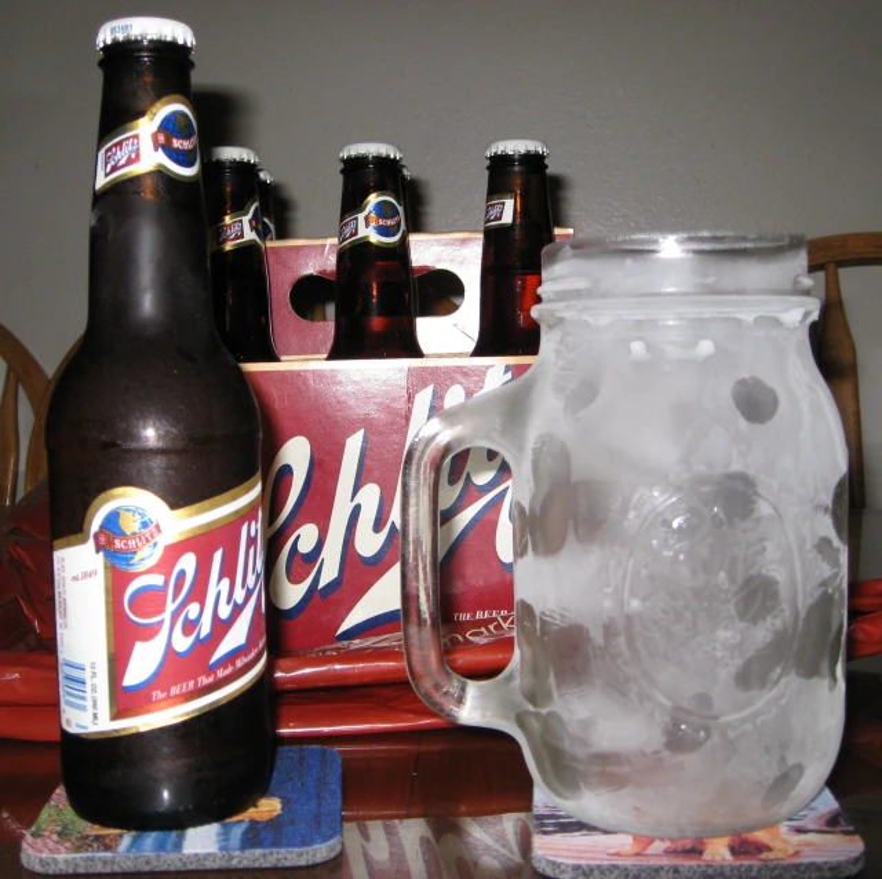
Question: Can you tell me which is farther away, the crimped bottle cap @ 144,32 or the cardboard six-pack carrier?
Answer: The cardboard six-pack carrier

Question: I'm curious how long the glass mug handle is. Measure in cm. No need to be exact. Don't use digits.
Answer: Nine centimetres

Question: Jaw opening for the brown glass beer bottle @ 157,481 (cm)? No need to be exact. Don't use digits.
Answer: Six centimetres

